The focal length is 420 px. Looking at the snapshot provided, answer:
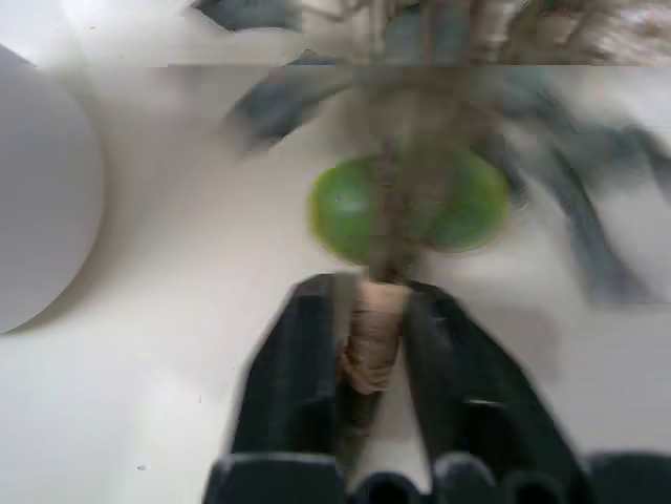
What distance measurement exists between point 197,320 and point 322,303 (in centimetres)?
4.4

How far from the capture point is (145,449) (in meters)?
0.10

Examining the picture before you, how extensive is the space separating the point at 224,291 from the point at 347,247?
0.04 metres

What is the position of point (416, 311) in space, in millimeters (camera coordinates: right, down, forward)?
(18, 12, 86)

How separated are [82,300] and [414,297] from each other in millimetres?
90

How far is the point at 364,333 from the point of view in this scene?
9.2cm

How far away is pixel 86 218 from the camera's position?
0.11 meters

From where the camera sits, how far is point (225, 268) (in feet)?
0.37

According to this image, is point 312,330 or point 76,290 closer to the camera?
point 312,330

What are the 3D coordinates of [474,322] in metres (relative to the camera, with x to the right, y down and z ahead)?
(0.027, 0.013, 0.079)

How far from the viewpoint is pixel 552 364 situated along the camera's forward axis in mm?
99

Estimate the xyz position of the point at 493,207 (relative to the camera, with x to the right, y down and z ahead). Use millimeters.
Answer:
(39, -11, 98)

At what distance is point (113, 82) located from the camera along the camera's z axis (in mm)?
128

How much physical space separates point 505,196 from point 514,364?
4.4 centimetres

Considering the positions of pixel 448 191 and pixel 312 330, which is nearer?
pixel 312 330

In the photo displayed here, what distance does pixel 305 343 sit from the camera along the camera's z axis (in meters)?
0.07

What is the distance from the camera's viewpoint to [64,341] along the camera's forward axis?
11.3cm

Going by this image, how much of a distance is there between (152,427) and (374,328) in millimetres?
63

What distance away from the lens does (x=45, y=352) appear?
0.11m

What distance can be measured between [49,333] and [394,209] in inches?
3.93

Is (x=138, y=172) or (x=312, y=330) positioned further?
(x=138, y=172)
